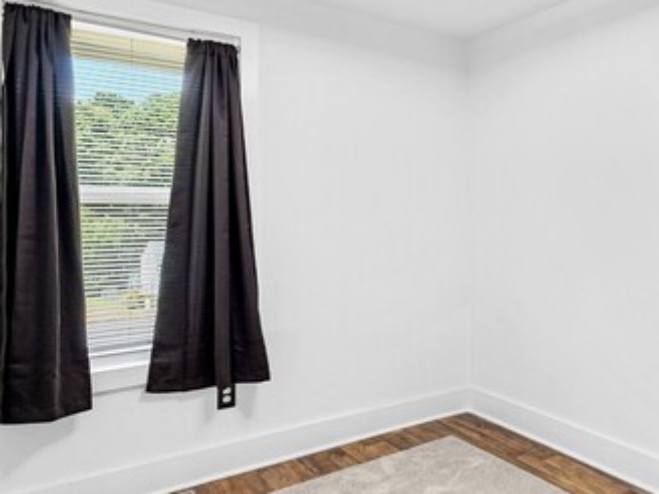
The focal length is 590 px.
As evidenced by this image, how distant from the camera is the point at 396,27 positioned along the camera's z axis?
3354 millimetres

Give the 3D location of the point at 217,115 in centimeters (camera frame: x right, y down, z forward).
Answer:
(-48, -61, 285)

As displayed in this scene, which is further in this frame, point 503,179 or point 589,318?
point 503,179

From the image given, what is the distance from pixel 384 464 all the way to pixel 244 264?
46.6 inches

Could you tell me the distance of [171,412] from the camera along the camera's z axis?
2909 millimetres

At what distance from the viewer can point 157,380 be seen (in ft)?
9.31

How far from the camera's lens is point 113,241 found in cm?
285

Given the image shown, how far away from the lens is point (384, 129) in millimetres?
3342

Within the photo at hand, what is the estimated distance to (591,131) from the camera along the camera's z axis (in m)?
2.72

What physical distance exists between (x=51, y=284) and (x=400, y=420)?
1910 millimetres

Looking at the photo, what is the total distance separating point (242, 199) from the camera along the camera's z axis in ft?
9.51

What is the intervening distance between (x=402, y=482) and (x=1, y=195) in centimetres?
201

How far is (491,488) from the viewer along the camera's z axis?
2599 millimetres

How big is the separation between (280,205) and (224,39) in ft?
2.74

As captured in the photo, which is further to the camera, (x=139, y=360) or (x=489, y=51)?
(x=489, y=51)

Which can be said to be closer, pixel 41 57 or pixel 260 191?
pixel 41 57

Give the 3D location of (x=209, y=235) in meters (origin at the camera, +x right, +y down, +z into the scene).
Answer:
(-0.52, -0.06, 2.88)

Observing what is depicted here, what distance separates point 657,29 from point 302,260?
2.05 meters

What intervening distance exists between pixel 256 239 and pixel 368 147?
812 millimetres

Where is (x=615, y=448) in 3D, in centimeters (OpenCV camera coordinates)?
(136, 96, 264)

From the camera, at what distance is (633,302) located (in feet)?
8.34
